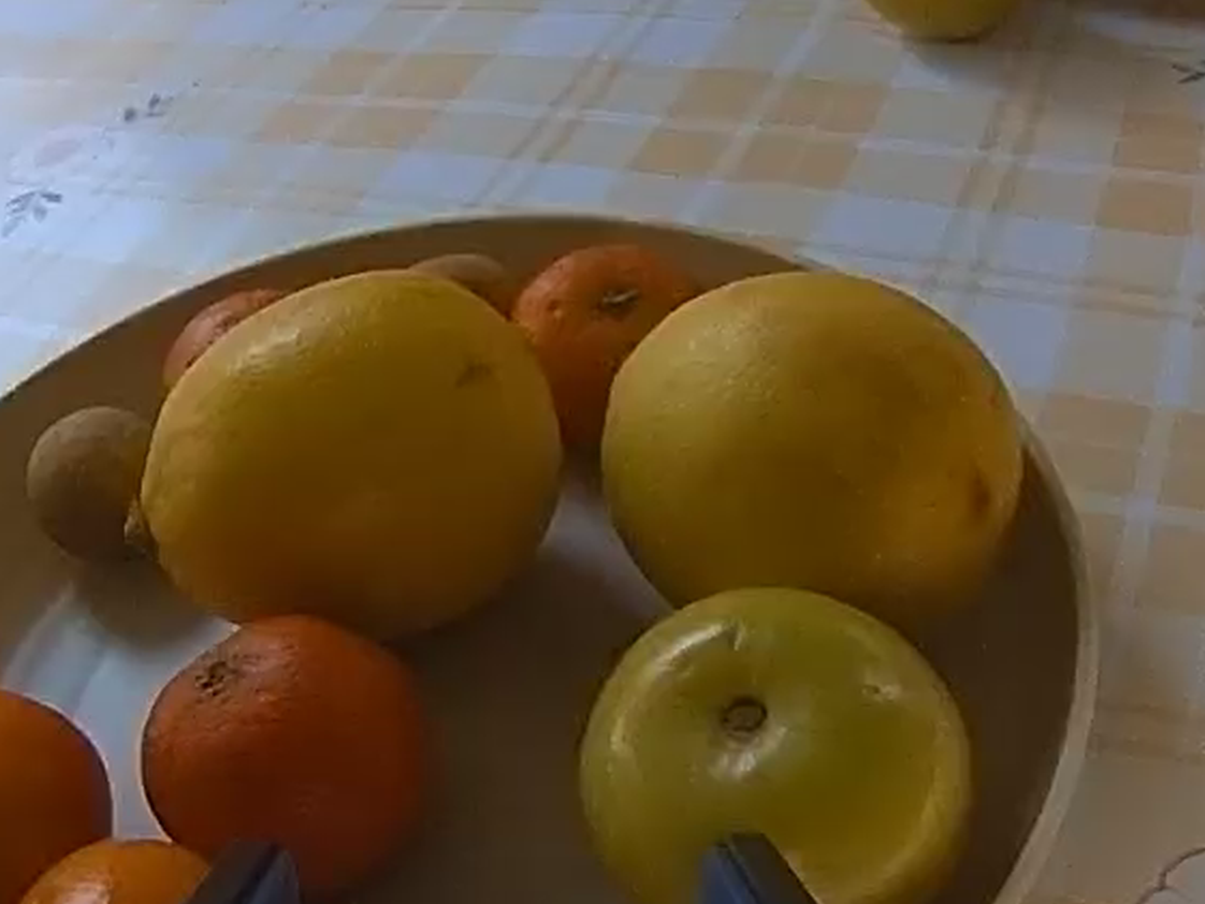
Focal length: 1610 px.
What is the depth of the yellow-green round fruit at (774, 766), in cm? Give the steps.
Physical size ~ 4.7 cm
Endpoints: (579, 789), (972, 744)
Size in the image = sqrt((972 - 579)**2 + (789 - 744)**2) = 396 px
Depth = focal length * physical size / size in the image = 1610 * 4.7 / 396 = 19.1 cm
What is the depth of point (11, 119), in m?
0.447
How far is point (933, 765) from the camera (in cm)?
17.8
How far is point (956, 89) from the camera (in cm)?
36.2
